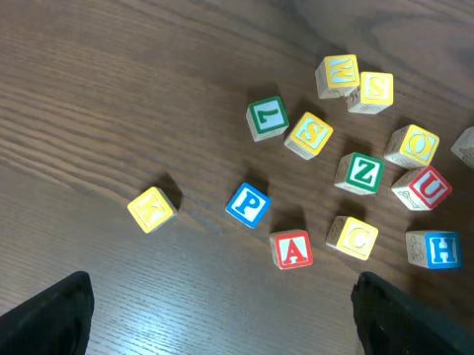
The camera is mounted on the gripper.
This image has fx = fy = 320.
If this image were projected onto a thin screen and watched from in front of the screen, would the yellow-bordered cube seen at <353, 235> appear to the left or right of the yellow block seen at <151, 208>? right
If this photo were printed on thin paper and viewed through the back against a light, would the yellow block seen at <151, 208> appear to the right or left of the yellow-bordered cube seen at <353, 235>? right
